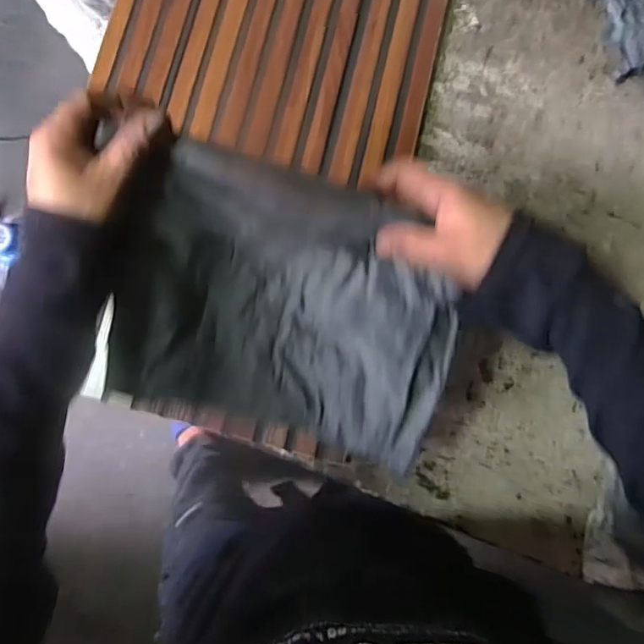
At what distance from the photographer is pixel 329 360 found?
0.41 m

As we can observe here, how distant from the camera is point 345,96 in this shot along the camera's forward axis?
54.8cm

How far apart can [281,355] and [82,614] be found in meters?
1.17

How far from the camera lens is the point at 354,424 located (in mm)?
424

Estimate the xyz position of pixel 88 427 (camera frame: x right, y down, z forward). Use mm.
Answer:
(-588, 257, 1299)

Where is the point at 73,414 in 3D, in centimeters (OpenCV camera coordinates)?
(-62.0, 22.1, 127.9)

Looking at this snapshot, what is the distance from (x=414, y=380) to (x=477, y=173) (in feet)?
0.94

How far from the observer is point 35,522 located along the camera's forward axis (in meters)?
0.31

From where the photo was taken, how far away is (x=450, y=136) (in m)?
0.57

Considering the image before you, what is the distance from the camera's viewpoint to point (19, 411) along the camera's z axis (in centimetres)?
28.9

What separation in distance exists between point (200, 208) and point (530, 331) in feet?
0.77

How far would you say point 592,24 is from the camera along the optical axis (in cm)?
58.6

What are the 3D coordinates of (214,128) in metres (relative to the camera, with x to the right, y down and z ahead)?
(-0.119, -0.214, 0.537)

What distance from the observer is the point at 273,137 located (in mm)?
540

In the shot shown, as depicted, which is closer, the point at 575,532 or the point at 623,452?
the point at 623,452

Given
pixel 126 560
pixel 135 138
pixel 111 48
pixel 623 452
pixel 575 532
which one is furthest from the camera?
pixel 126 560

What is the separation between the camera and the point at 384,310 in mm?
387

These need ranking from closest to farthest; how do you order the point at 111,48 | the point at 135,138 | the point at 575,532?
the point at 135,138 < the point at 111,48 < the point at 575,532

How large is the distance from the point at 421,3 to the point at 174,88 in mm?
297

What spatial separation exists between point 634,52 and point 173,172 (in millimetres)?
540

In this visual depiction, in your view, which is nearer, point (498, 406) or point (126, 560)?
point (498, 406)

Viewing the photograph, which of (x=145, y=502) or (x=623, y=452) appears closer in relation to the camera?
(x=623, y=452)

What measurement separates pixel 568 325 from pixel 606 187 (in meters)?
0.33
